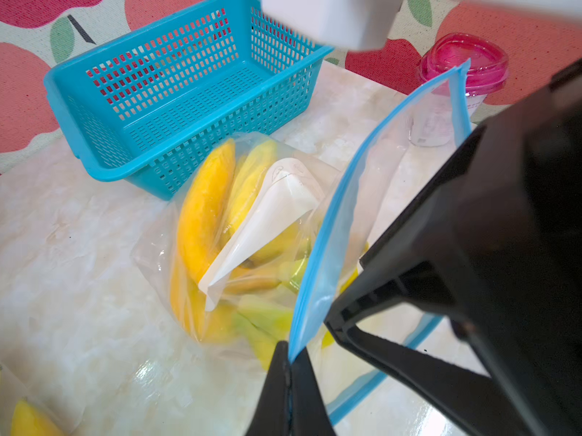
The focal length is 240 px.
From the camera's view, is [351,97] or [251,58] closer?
[351,97]

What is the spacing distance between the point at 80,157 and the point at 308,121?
31.0 cm

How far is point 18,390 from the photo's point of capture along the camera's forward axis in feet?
0.761

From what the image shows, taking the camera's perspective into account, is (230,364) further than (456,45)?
No

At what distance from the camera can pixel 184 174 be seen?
1.057 ft

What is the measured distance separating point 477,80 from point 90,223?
0.519 m

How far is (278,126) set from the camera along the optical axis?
1.289 ft

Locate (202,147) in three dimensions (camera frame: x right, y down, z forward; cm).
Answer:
(-11.1, -8.4, 30.6)

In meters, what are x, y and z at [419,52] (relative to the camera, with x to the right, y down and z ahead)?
(0.227, -0.275, 0.429)

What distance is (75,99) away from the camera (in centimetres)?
35.6

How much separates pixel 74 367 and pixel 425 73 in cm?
50.0

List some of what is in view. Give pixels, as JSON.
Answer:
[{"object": "zip-top bag", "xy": [247, 226]}, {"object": "yellow banana", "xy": [206, 211]}]

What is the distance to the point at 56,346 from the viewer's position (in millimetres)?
269

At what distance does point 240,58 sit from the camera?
49.0cm

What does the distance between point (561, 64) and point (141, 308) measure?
609 mm

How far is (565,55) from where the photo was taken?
0.316m

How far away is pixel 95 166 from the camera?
0.815 ft

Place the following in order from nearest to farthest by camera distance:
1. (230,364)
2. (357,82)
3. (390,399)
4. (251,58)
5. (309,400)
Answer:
(309,400)
(390,399)
(230,364)
(357,82)
(251,58)
